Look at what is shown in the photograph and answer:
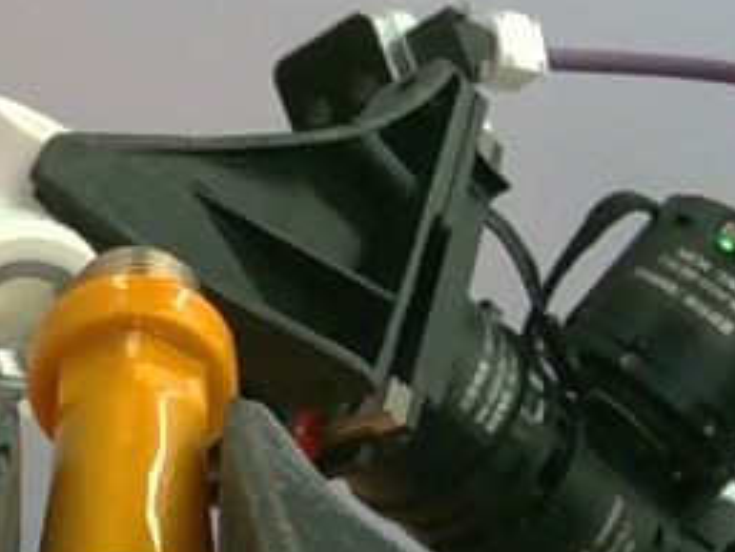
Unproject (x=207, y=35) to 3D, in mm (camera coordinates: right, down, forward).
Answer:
(-96, -142, 726)

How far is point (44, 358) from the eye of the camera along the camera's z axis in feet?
0.503

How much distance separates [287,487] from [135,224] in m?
0.130

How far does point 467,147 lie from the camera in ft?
0.990

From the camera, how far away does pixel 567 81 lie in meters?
0.757

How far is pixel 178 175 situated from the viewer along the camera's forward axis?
0.818 ft

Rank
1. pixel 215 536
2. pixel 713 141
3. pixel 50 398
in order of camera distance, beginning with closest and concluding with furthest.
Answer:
1. pixel 215 536
2. pixel 50 398
3. pixel 713 141

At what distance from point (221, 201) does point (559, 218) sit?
1.800ft

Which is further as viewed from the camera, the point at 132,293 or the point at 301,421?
the point at 301,421

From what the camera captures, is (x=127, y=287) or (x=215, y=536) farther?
(x=127, y=287)

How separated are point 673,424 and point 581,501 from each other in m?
0.040

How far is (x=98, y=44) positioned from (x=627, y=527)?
19.21 inches

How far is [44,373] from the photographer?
154 millimetres

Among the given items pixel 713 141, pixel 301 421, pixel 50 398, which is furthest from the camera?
pixel 713 141

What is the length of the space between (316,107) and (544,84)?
0.407 metres

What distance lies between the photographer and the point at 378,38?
0.356 meters

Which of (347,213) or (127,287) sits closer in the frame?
(127,287)

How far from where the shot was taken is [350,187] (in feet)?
0.932

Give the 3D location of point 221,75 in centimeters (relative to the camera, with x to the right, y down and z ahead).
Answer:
(-8.8, -11.9, 73.4)

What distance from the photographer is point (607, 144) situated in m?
0.772

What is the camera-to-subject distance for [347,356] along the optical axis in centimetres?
24.7

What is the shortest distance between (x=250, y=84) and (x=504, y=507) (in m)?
0.466

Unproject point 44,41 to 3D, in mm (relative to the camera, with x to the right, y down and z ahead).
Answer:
(-192, -140, 715)
